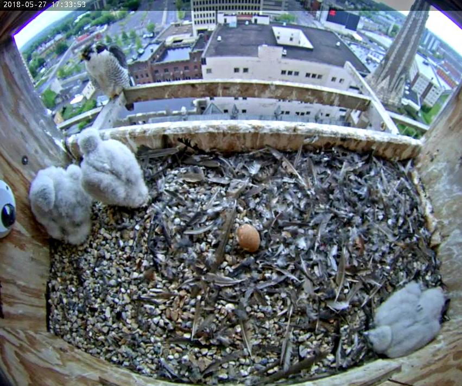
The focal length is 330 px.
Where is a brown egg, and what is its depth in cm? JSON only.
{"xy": [248, 238], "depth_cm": 61.5}
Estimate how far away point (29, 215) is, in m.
0.625
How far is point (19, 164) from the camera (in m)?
0.623
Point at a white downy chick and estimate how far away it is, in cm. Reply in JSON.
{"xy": [111, 171], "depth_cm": 60.2}
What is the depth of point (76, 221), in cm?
64.1
